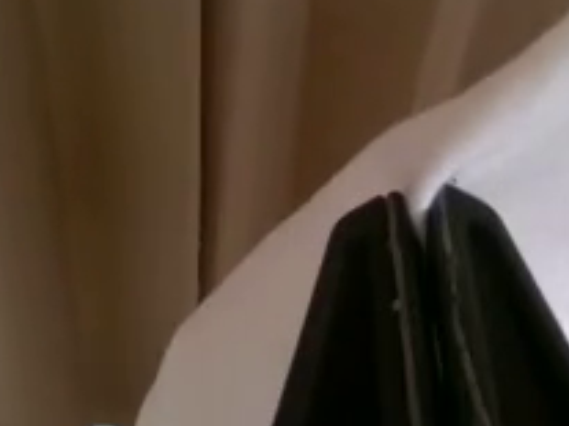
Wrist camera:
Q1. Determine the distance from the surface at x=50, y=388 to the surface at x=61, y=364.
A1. 4.1 centimeters

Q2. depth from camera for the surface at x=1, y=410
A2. 105.7 centimeters

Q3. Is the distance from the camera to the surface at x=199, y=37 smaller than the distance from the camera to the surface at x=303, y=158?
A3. yes

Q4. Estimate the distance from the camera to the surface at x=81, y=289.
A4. 97.6 centimeters

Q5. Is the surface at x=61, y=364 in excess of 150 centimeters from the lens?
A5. no

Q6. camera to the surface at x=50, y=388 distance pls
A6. 108.4 centimeters

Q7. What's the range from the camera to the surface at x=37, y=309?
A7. 95.4 centimeters

